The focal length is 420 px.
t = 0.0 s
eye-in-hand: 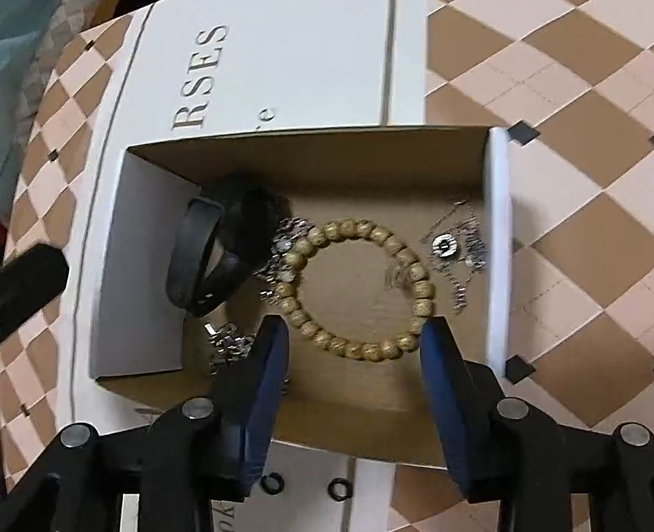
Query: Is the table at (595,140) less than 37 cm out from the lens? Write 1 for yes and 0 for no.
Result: 1
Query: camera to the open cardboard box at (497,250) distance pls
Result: ~12.8 cm
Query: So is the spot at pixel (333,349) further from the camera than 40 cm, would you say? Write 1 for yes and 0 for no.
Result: 0
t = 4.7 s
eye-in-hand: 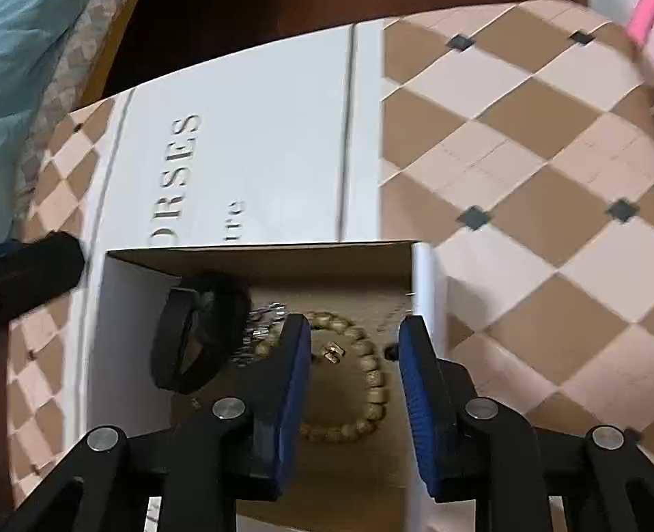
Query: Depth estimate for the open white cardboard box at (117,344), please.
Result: ~22.1 cm
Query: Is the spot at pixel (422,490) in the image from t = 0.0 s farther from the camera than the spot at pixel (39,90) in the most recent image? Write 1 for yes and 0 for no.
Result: 0
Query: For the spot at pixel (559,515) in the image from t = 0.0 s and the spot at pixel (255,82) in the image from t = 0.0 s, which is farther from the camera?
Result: the spot at pixel (255,82) in the image from t = 0.0 s
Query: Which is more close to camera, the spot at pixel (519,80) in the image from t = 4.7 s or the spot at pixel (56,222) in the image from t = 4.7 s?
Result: the spot at pixel (519,80) in the image from t = 4.7 s
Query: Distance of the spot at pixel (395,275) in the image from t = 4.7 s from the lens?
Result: ~20.8 cm
